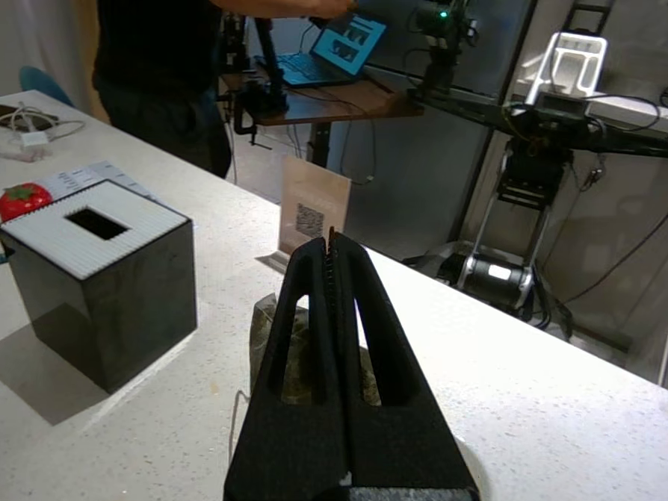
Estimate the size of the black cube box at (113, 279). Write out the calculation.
Real size ≈ 20.5 cm
Endpoints: (77, 191), (149, 364)
Apparent size = √((149 - 77)² + (364 - 191)²) = 187 px
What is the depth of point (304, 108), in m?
1.35
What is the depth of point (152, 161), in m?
0.95
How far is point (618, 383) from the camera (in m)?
0.56
